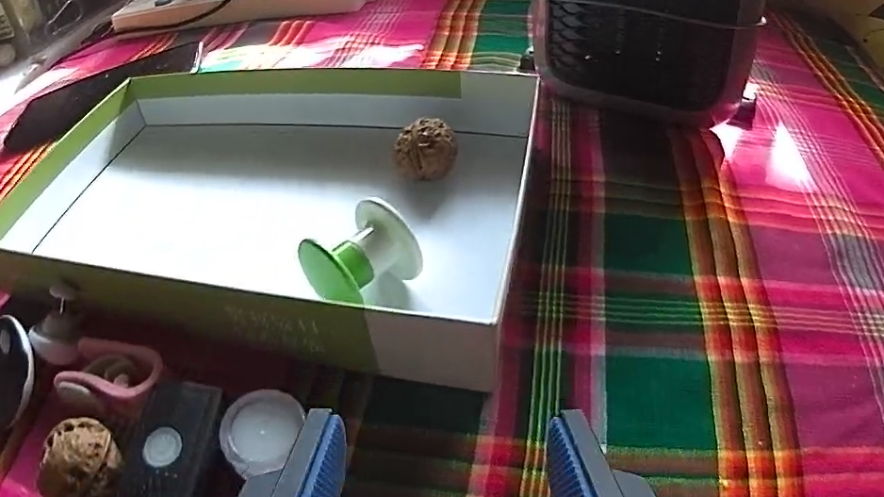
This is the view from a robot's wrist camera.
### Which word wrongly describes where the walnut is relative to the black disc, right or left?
Left

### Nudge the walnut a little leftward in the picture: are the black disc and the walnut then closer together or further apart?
Closer together

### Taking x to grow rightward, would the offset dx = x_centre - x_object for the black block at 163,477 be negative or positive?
Positive

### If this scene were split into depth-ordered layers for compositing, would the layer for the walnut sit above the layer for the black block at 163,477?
No

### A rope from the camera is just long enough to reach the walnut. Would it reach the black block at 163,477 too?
Yes

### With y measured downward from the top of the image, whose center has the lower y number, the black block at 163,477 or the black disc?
The black disc

